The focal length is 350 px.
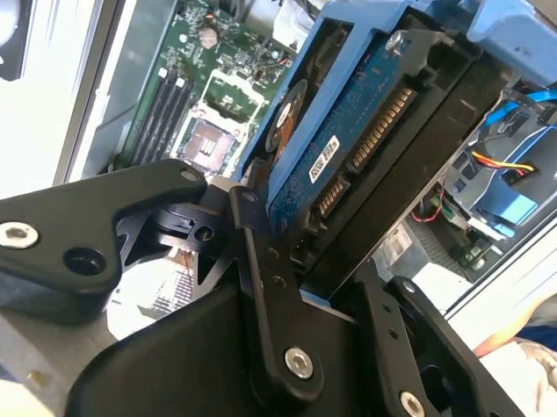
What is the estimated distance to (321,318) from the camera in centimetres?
8.8

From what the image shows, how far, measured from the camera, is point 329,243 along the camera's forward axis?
0.332 ft

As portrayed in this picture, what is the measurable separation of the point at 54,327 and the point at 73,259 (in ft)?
0.040

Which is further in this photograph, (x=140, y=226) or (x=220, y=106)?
(x=220, y=106)

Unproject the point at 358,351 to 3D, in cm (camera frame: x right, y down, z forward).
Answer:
(1.9, 3.5, 8.4)

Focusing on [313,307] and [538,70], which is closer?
[538,70]

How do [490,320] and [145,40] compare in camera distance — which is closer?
[145,40]

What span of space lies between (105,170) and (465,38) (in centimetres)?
44.4

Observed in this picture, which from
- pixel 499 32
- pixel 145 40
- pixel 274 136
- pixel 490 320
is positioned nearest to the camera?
pixel 499 32

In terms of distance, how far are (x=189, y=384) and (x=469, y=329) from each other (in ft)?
1.382

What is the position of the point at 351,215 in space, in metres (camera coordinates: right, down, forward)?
(0.020, 0.002, 0.096)

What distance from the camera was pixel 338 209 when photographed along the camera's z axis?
9.8 cm

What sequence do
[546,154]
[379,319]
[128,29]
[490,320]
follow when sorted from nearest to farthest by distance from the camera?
[379,319]
[128,29]
[546,154]
[490,320]

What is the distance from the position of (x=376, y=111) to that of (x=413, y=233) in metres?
0.335

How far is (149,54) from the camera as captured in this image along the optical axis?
14.39 inches

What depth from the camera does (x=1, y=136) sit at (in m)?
0.451

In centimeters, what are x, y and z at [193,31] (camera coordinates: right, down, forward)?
(-9.2, -19.4, 37.8)

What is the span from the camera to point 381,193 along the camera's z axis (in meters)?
0.092

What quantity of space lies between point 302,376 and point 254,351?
10 mm

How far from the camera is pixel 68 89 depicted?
1.428 ft

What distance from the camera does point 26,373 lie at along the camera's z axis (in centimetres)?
5.8

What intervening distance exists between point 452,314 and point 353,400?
1.191ft

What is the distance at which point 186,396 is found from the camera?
0.056 metres
